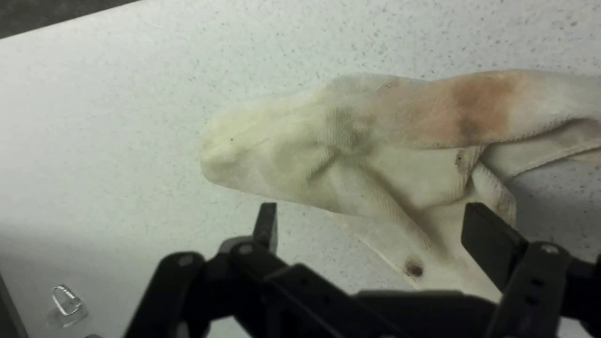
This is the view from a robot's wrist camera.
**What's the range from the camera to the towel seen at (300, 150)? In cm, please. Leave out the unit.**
25.9

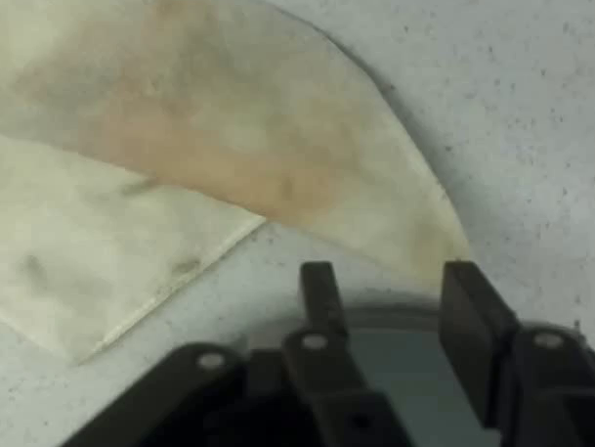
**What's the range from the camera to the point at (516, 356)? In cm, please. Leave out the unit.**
12.8

